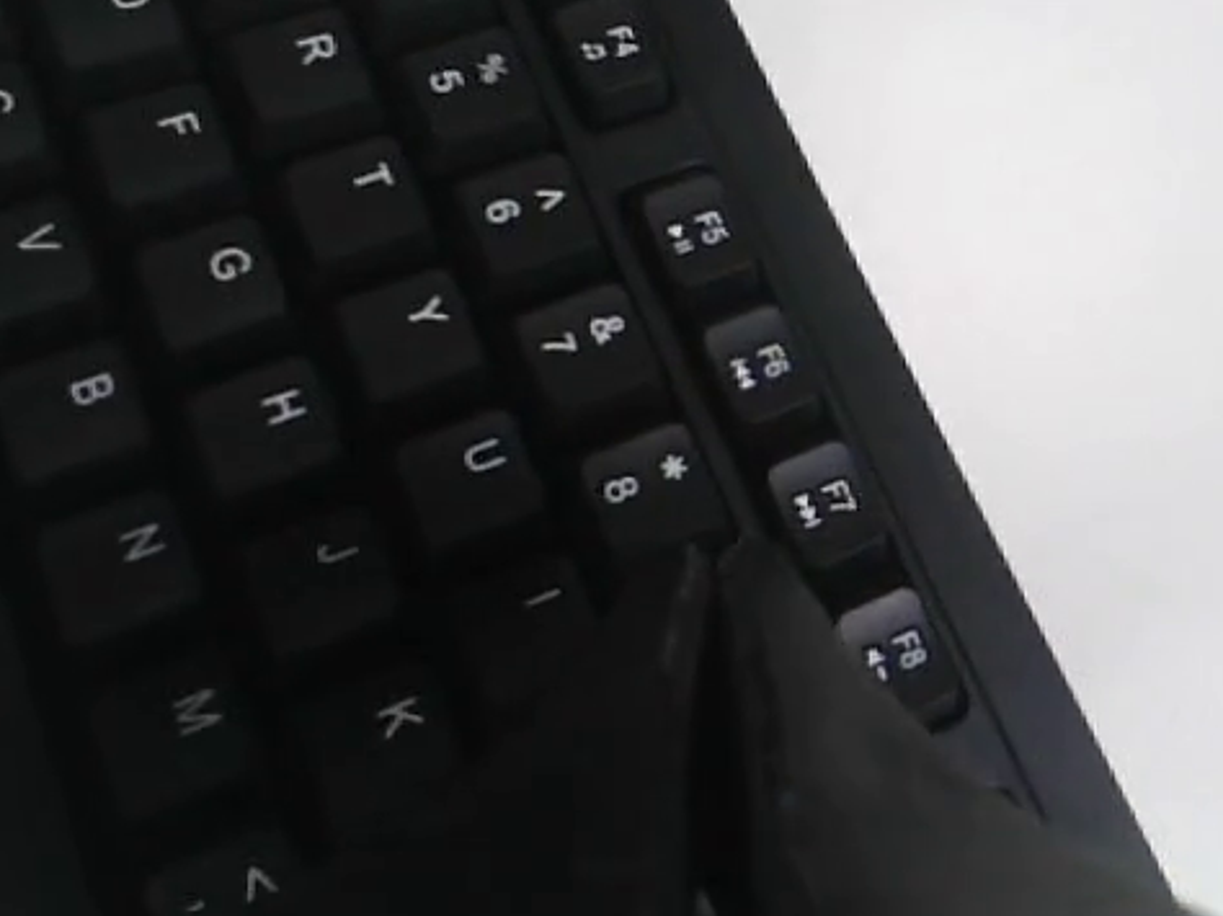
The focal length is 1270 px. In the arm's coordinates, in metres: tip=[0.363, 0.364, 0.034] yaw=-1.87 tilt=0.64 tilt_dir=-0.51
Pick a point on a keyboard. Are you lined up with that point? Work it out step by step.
Keyboard: pixel (367, 279)
Going straight down, the gripper lands at: (667, 701)
Error right in the image: about -0.037 m
Error up in the image: about 0.049 m
Image right, in the arm's axes = (cos(yaw), sin(yaw)) = (cos(-1.87), sin(-1.87)) = (-0.295, -0.956)
Image up, in the arm's axes = (-sin(yaw), cos(yaw)) = (0.956, -0.295)
Move = error right * image right + error up * image up = -0.037 * (-0.295, -0.956) + 0.049 * (0.956, -0.295) = (0.058, 0.021) m
Goal = tip + move = (0.363, 0.364) + (0.058, 0.021) = (0.421, 0.385) m
Length of the move = sqrt(0.058^2 + 0.021^2) = 0.062 m
Lined up (within 0.02 m)? 0.062 >= 0.02, so no
